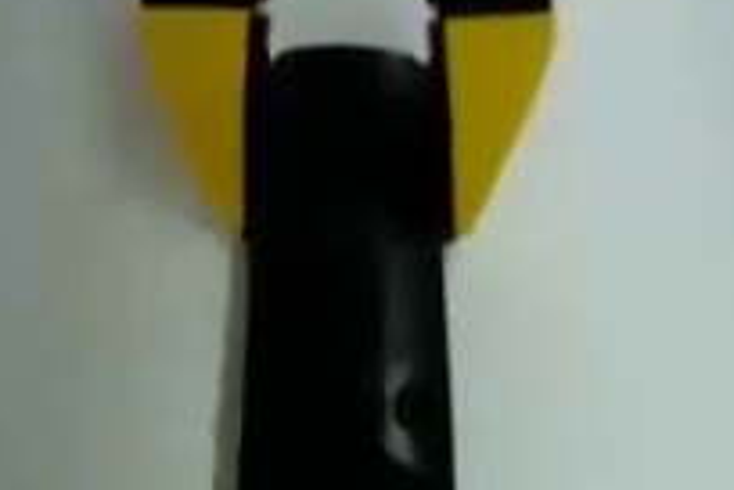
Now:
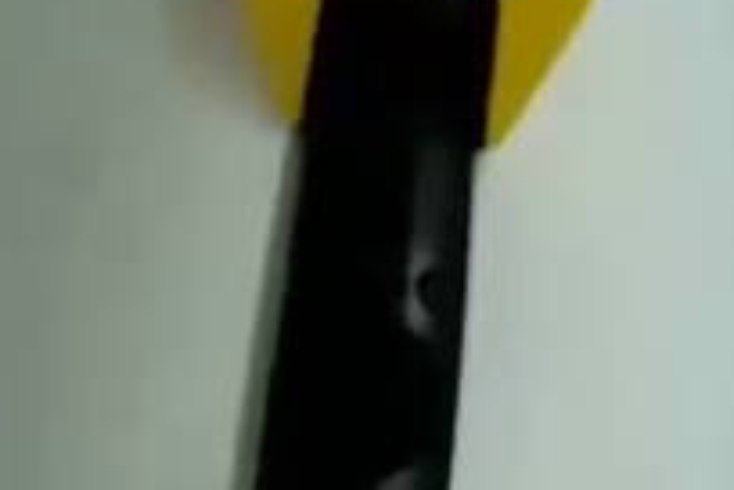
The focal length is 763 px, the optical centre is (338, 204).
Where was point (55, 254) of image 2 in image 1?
out of view
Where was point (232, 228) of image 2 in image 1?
[179, 356]
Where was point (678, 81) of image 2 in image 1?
[654, 137]
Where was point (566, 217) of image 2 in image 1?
[550, 302]
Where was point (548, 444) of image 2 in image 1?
out of view
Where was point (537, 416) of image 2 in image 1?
out of view
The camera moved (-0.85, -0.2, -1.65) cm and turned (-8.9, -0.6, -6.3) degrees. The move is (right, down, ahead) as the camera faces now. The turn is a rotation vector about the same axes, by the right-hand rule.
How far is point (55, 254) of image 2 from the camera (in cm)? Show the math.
Same point in image 1: out of view, so can't triangulate
Depth ≈ 16.1 cm
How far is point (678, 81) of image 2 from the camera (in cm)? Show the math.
Same point in image 1: (654, 137)
Lens distortion: too large to triangulate
Depth ≈ 19.3 cm
